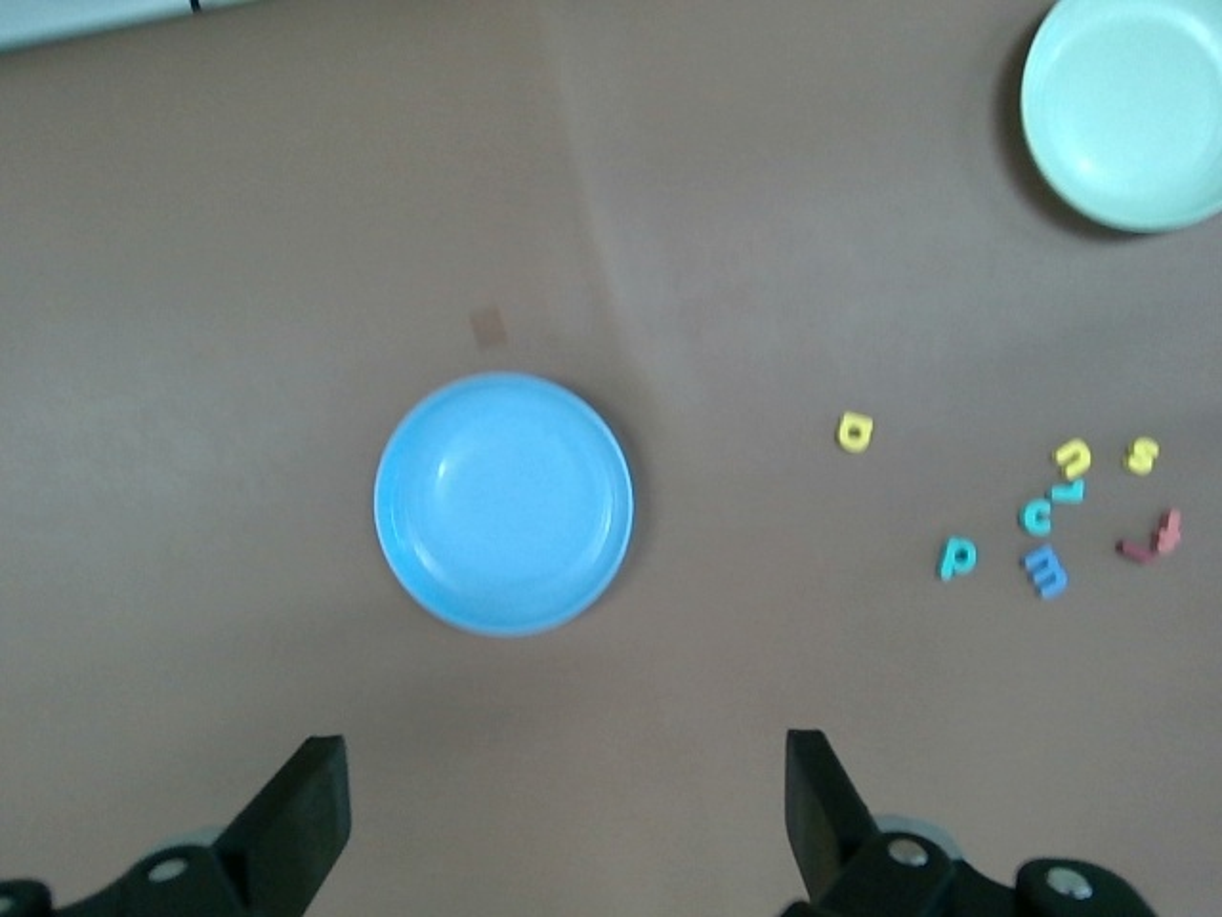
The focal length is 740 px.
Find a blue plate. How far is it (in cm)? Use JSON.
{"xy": [503, 491], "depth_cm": 58.3}
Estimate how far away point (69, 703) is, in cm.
59.4
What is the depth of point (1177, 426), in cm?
58.7
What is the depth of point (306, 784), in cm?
13.0
